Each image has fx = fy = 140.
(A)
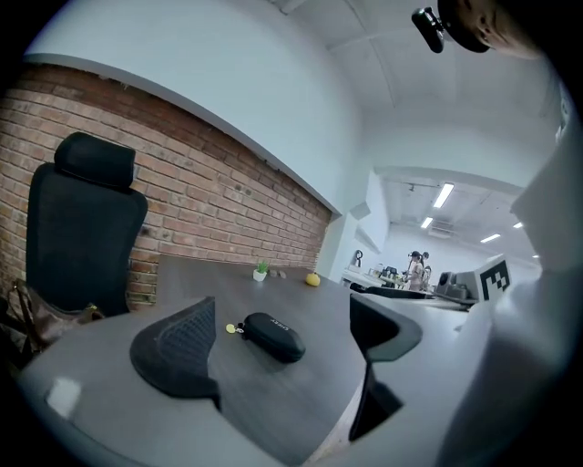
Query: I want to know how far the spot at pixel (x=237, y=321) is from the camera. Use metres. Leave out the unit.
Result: 0.33
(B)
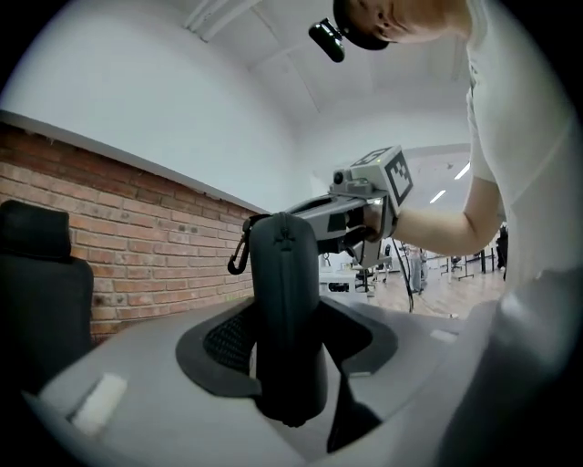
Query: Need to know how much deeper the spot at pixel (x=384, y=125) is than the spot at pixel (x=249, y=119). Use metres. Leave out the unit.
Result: 0.38
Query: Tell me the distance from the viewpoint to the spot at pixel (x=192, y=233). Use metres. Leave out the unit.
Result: 0.66
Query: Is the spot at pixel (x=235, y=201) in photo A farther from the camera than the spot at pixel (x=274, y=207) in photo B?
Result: no
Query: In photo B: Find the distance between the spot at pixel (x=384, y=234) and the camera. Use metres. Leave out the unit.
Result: 0.14
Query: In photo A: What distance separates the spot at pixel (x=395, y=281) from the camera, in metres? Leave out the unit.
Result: 2.78
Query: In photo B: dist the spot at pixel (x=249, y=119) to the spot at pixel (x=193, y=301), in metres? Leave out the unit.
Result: 1.44
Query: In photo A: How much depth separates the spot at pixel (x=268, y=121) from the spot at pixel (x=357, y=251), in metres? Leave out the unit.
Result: 2.06
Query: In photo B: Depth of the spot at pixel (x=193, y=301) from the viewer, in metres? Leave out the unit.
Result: 0.60
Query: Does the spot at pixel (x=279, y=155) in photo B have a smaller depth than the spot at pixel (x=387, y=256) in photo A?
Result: yes
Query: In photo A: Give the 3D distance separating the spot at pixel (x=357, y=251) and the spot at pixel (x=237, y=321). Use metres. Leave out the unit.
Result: 2.85
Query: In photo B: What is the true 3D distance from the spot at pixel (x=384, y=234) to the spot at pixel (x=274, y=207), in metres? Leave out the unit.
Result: 1.10
